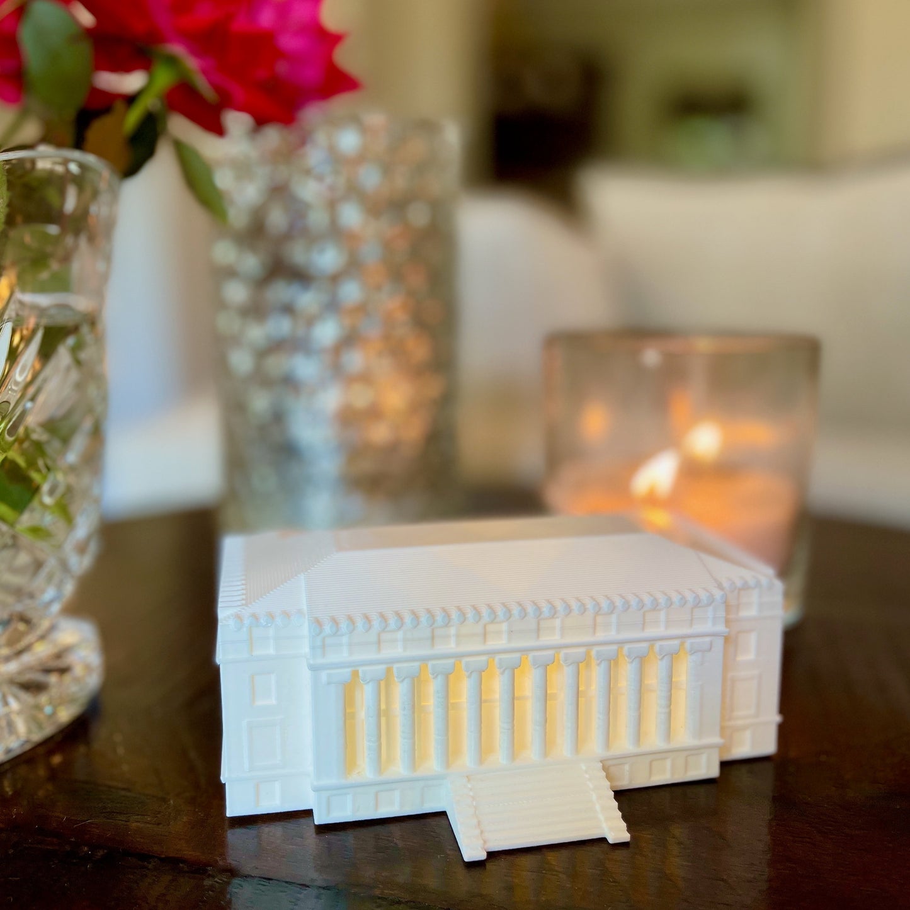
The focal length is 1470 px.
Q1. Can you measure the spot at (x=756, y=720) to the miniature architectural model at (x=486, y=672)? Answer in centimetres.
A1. Around 7.4 centimetres.

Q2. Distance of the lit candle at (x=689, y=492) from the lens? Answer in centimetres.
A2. The depth is 46.4 centimetres.

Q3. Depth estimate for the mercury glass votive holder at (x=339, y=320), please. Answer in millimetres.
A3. 517 millimetres or so.

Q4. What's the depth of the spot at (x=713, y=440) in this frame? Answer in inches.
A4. It's about 18.6 inches away.

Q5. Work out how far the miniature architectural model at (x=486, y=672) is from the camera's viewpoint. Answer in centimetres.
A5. 36.1 centimetres, roughly.

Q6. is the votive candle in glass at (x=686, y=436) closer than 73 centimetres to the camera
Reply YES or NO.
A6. YES

